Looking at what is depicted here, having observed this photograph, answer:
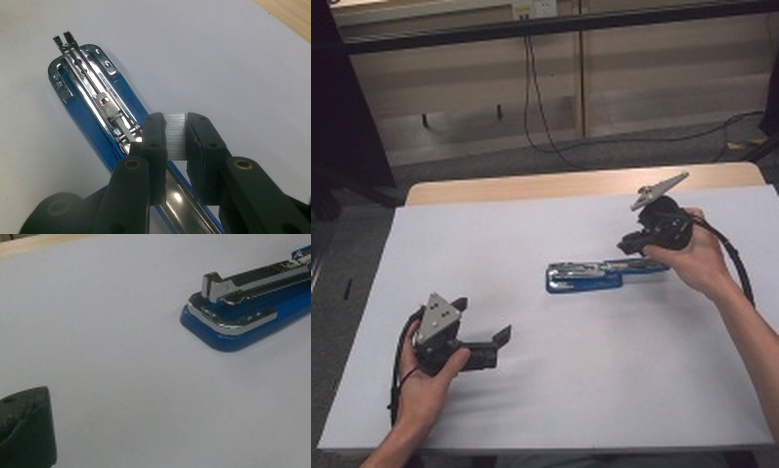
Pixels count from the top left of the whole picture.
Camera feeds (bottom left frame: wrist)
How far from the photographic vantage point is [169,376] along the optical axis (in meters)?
0.209

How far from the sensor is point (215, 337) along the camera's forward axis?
226 mm

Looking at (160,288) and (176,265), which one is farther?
(176,265)

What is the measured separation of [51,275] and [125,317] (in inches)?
3.93

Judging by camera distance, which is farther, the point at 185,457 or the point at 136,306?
the point at 136,306

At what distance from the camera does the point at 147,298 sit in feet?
0.934

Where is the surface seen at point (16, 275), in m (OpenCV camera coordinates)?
(-0.124, -0.067, 0.320)

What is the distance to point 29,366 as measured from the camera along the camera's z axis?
22.1 centimetres

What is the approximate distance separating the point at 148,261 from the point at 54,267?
8.9cm

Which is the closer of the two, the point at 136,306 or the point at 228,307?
the point at 228,307

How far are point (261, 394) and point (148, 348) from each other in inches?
3.14

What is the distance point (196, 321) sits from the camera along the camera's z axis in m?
0.239

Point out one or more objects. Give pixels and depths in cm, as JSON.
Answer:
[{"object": "stapler", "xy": [269, 299], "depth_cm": 24.7}]

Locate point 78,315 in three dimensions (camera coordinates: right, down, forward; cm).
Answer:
(-5.8, -2.7, 26.7)

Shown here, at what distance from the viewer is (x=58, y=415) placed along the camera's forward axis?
0.614 ft

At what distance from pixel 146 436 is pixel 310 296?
176mm

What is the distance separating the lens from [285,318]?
0.242 m

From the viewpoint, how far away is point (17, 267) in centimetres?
33.1
